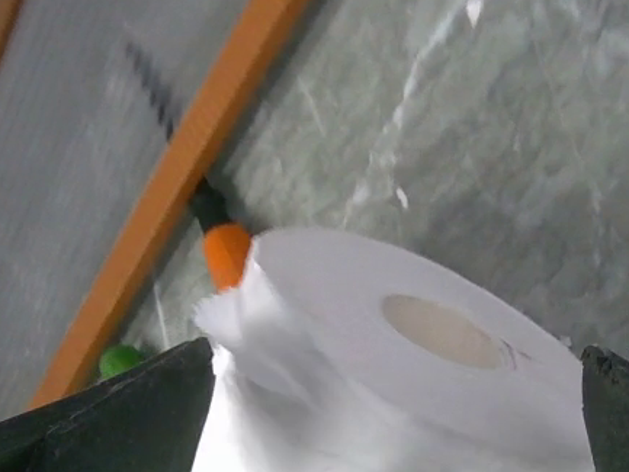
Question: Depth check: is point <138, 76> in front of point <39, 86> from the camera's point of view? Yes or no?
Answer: yes

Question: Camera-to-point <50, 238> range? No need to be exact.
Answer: 40 cm

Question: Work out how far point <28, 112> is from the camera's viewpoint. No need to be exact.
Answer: 41 cm

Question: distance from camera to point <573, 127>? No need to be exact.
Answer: 21 cm

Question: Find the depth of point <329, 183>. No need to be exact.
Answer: 27 cm

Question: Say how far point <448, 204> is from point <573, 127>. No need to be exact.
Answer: 5 cm

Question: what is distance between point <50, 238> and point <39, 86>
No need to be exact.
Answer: 9 cm

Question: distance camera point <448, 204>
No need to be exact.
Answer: 24 cm

